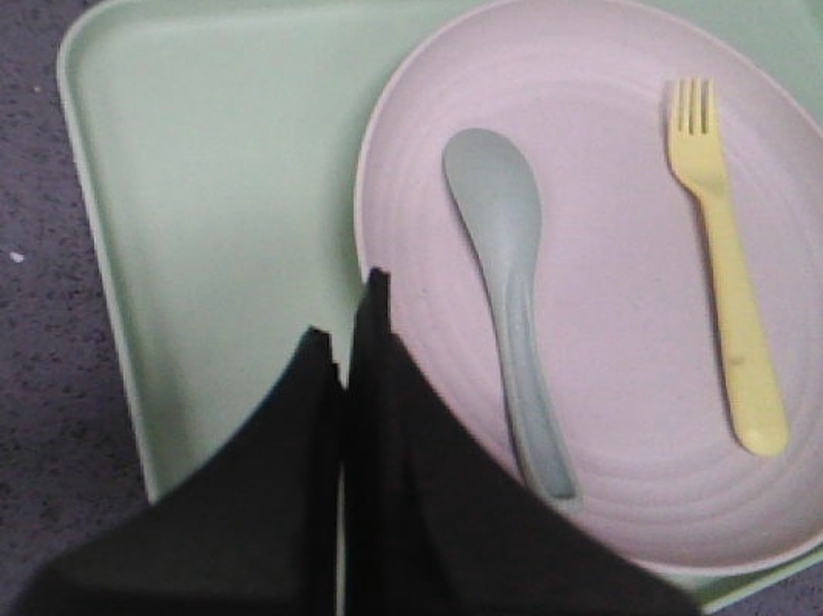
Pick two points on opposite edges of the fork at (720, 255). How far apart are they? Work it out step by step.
Physical span ~ 15.9 cm
Endpoints: (682, 81), (764, 455)
Apparent span = sqrt((764 - 682)**2 + (455 - 81)**2) = 383 px
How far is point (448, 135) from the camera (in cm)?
30.0
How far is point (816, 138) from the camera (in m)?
0.33
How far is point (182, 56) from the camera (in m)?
0.29
